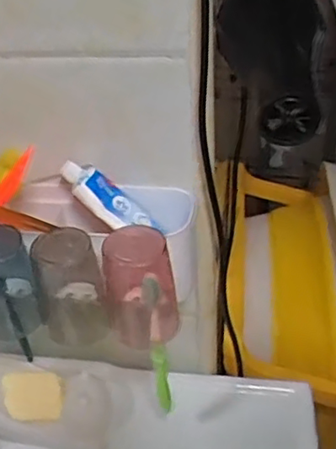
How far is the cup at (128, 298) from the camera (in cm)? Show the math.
Edge pixels: (127, 227), (147, 349)
Actual span: about 10.7 cm
Apparent span = sqrt((147 - 127)^2 + (349 - 227)^2) = 124 px
Focal length: about 610 px
Depth = focal length * actual span / apparent span = 610 * 10.7 / 124 = 52.6 cm
